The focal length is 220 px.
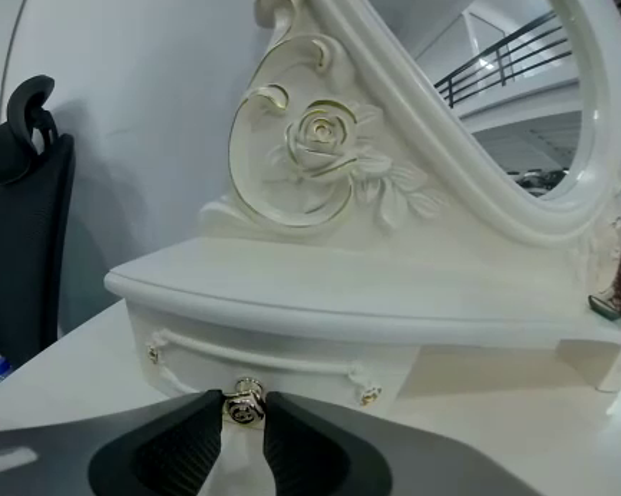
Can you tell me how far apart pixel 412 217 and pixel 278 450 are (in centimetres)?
21.2

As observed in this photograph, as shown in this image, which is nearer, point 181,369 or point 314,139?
point 181,369

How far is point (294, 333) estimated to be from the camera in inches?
3.31

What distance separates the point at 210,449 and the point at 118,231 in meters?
0.385

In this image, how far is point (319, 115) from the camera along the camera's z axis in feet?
0.582

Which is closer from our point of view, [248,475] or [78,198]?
[248,475]

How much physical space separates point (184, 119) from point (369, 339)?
0.347m

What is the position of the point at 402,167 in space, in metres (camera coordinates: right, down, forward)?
(0.085, -0.074, 0.202)

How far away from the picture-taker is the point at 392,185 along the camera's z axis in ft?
0.672

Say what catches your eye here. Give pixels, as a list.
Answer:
- carved oval mirror (479, 85)
- small metal knob (245, 400)

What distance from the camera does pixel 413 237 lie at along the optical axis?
0.213 m

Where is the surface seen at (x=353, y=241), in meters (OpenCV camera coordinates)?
(0.041, -0.006, 0.213)

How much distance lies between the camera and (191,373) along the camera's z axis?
3.89 inches

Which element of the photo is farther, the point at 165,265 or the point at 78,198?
the point at 78,198

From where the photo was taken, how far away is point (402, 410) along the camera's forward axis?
14.1 centimetres

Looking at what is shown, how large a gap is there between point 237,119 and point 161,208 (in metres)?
0.196

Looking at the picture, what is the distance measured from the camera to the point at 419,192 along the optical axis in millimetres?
206

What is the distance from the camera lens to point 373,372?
0.384 ft
